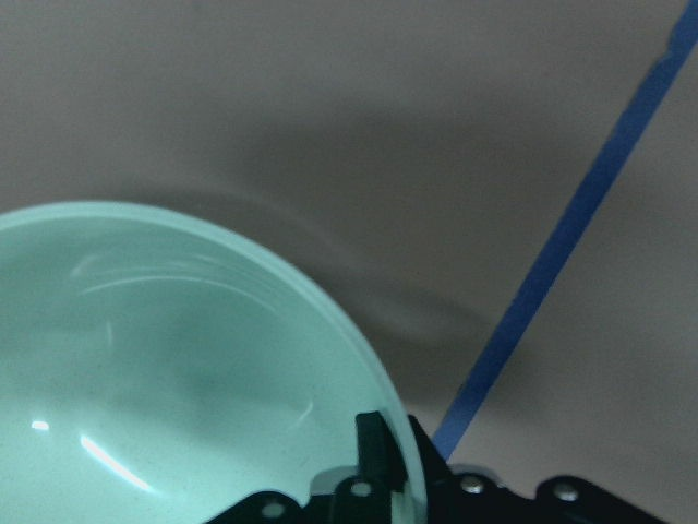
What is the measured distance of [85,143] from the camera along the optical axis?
0.17 m

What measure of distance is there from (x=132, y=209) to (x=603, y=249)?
163 millimetres

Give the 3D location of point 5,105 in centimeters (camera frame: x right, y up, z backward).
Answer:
(-11.6, 5.3, -16.9)

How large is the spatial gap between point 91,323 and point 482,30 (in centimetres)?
16.8

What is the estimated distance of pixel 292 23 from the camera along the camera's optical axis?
0.17m

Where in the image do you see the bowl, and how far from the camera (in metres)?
[165, 372], 0.183 metres

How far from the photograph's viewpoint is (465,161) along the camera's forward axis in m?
0.17

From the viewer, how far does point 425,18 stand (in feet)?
0.54

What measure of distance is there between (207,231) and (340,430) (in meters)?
0.08

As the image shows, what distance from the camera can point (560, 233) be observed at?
0.17m

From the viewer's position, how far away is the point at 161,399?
18.4 centimetres

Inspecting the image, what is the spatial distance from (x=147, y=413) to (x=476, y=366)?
12.1 centimetres

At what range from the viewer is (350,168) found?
0.17 metres

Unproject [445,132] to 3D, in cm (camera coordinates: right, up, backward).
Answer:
(3.1, 4.4, -17.0)

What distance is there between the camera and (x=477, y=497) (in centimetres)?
10.9
